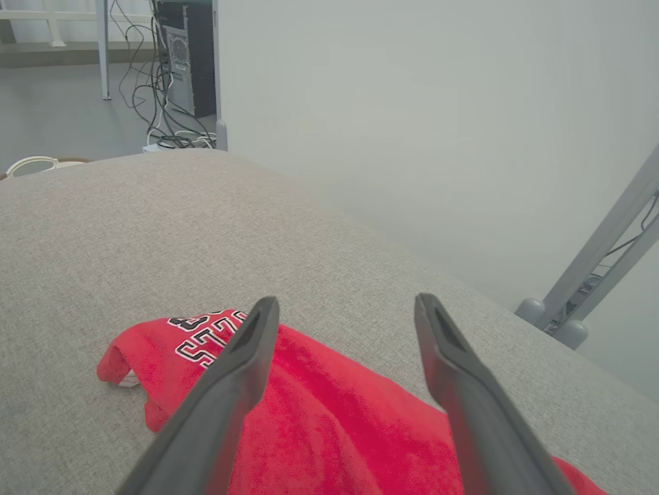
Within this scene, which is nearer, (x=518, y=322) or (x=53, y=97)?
(x=518, y=322)

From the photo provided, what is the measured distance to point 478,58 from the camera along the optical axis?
20.63 inches

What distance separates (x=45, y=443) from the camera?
192 millimetres

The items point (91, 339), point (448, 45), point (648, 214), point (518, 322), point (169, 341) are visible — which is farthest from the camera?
point (448, 45)

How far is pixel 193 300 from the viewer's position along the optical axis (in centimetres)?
28.4

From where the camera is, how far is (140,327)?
0.711 ft

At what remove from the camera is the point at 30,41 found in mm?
1645

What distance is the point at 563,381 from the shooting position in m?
0.292

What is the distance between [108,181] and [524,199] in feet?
1.995

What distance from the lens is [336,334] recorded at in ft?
0.919

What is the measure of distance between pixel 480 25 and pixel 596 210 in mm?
332

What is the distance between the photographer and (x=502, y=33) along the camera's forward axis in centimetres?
49.1

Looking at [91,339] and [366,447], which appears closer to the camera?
[366,447]

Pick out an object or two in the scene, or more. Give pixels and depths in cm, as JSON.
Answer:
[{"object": "garment", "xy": [328, 419], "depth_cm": 17.4}]

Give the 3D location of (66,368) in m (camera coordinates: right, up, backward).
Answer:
(-0.173, -0.080, -0.225)

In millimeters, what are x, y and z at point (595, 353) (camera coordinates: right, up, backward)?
(464, -186, -570)

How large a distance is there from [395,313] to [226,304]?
150 millimetres

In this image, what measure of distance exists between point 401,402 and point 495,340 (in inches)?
6.68
